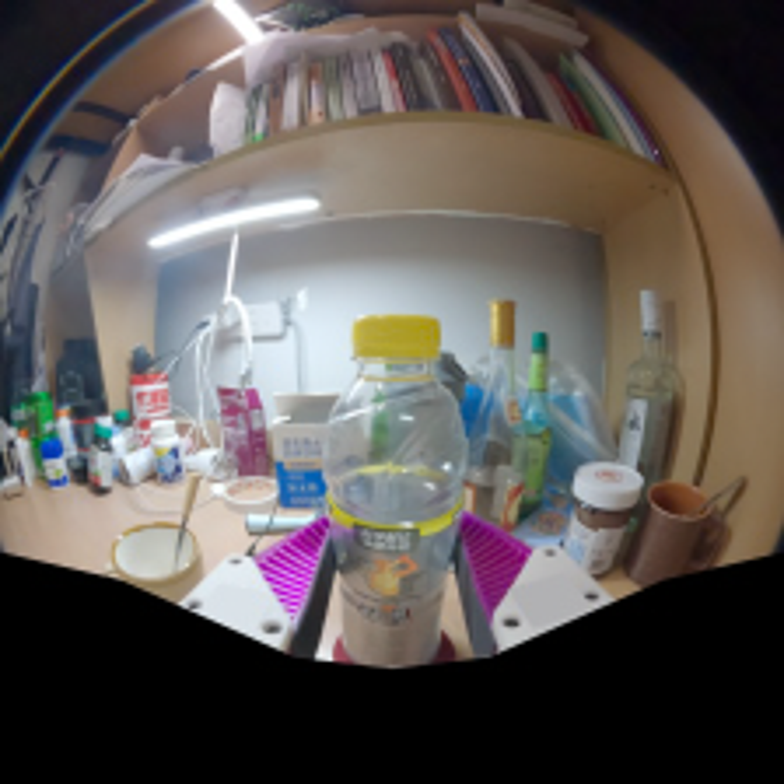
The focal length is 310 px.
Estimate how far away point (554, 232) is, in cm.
54.1
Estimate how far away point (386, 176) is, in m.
0.335
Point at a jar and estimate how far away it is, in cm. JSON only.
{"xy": [607, 495], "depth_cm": 21.6}
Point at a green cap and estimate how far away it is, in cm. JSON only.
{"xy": [540, 337], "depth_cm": 35.3}
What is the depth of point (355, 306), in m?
0.630
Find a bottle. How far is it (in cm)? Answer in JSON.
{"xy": [397, 449], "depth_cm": 9.2}
